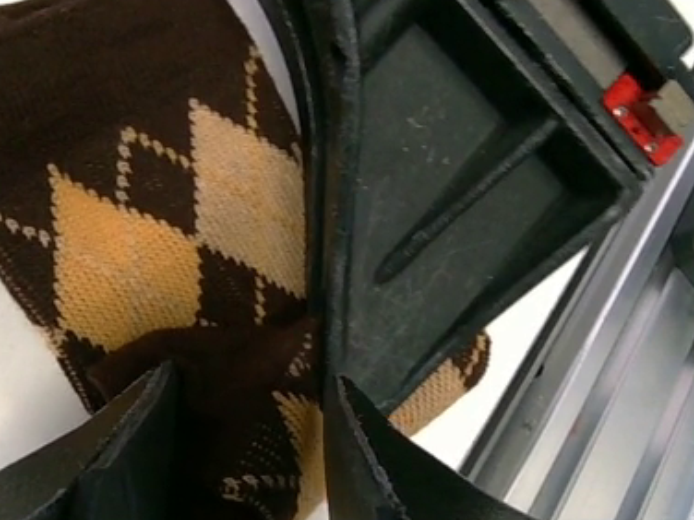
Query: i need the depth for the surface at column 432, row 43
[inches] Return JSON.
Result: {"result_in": 5.9}
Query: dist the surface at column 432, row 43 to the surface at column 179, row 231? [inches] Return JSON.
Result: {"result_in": 2.7}
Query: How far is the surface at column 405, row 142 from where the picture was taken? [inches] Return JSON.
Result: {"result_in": 6.0}
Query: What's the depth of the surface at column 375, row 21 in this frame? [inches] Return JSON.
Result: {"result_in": 5.5}
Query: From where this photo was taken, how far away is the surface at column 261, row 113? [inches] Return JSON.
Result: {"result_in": 7.0}
